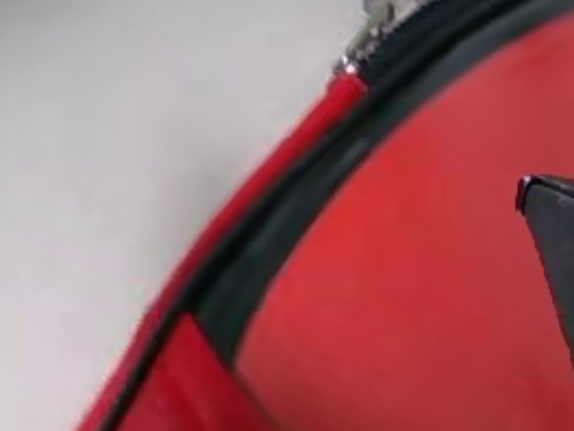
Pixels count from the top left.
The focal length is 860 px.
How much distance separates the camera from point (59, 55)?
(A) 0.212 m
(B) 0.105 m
(A) 0.212 m
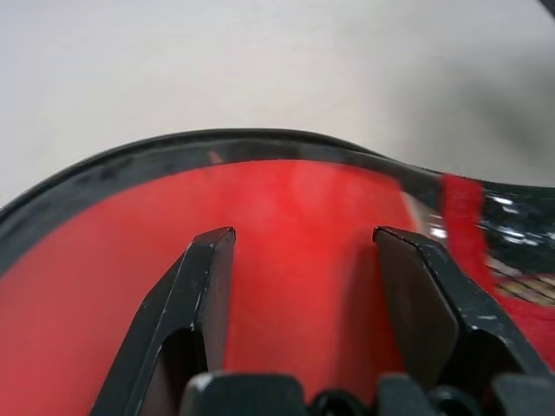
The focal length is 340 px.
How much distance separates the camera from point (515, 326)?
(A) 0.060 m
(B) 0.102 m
(A) 0.060 m
